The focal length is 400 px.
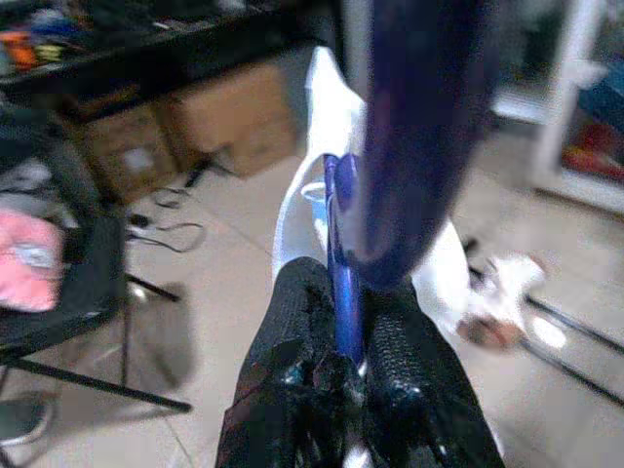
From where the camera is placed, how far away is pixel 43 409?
1030 millimetres

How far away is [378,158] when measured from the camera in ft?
0.214

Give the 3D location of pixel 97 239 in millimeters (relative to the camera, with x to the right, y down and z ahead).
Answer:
(-543, 22, 982)

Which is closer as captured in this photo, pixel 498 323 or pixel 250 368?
pixel 250 368

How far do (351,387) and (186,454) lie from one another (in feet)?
3.385

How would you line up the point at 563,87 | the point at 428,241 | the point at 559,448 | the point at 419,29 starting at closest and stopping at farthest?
1. the point at 419,29
2. the point at 428,241
3. the point at 559,448
4. the point at 563,87

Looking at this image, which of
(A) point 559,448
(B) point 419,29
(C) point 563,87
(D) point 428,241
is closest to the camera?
(B) point 419,29

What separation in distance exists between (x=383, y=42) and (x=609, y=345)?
3.705ft

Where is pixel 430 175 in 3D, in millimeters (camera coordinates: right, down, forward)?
(19, -9, 64)

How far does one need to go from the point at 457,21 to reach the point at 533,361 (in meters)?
1.052

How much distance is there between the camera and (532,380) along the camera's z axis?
0.885m

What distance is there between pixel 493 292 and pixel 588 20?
29.58 inches

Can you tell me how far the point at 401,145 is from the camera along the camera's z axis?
61 mm

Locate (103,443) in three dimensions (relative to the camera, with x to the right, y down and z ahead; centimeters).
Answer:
(-52.2, 52.7, 97.1)

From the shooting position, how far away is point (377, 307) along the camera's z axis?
0.070m

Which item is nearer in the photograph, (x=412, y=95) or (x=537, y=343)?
(x=412, y=95)

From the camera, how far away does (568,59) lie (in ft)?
3.502

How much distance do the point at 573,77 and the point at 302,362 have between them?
1.317m

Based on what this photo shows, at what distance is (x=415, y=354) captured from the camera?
0.201 feet

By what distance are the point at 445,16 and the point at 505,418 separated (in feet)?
3.245

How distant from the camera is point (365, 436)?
0.059 metres

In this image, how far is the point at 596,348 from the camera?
0.910 meters
